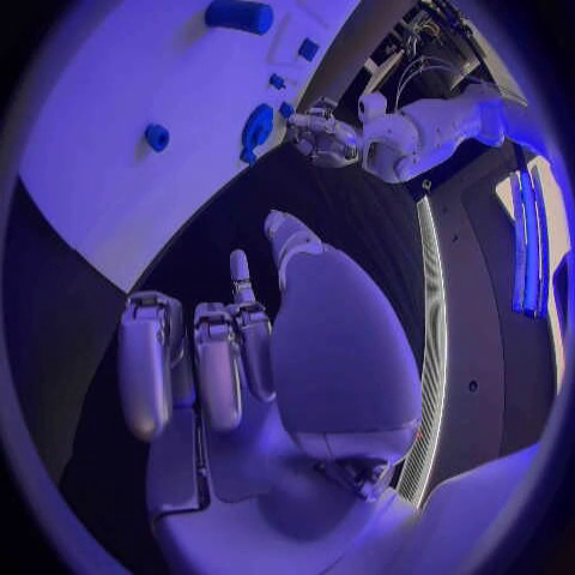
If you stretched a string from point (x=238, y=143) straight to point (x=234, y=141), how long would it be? approximately 0.015m
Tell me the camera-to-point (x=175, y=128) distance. approximately 0.093m
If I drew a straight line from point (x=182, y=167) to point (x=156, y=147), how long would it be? approximately 0.075m
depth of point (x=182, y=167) approximately 0.135m
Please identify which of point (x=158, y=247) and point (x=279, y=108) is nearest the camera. point (x=158, y=247)
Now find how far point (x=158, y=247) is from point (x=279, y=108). approximately 0.260m
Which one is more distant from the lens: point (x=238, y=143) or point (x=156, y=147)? point (x=238, y=143)
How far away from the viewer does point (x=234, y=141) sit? approximately 0.184m
